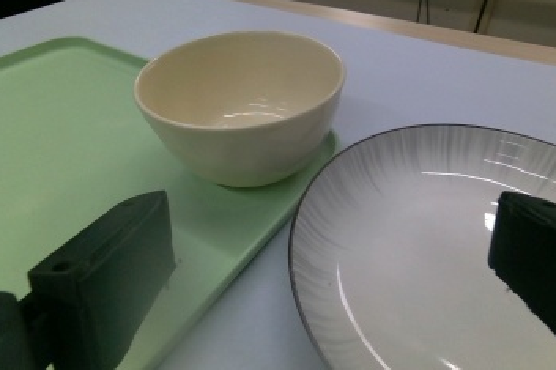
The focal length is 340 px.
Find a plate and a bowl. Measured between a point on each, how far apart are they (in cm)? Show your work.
Plate: pixel (407, 304), depth ~ 16.2 cm
Bowl: pixel (237, 93), depth ~ 25.8 cm
Offset in the image plane ~ 15.9 cm
Depth offset = 25.8 - 16.2 = 9.6 cm
Straight-line distance = sqrt(offset in the image plane**2 + depth offset**2) = sqrt(15.9**2 + 9.6**2) = 18.6 cm
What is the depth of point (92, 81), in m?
0.329
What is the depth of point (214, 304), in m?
0.170
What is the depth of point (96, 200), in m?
0.215
